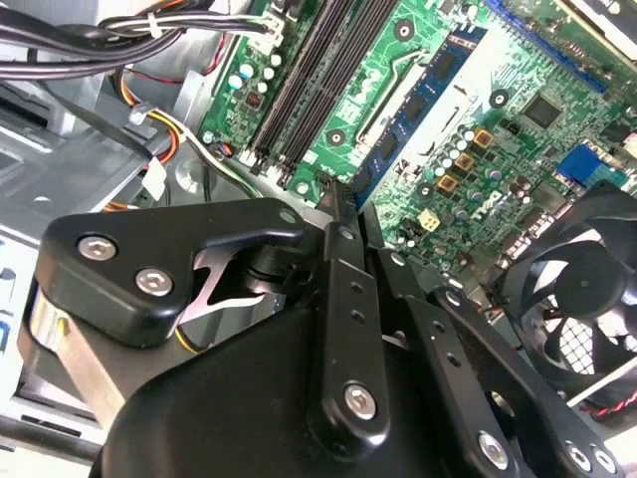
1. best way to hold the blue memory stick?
By its edges, gently, without touching the chips or contacts.
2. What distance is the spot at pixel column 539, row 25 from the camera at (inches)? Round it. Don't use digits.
Eight inches.
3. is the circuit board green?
Yes, the circuit board is green.
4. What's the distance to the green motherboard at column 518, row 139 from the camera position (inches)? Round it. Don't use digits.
Ten inches.
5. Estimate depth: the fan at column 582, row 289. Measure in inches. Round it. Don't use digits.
Eight inches.
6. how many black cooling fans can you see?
Just one.
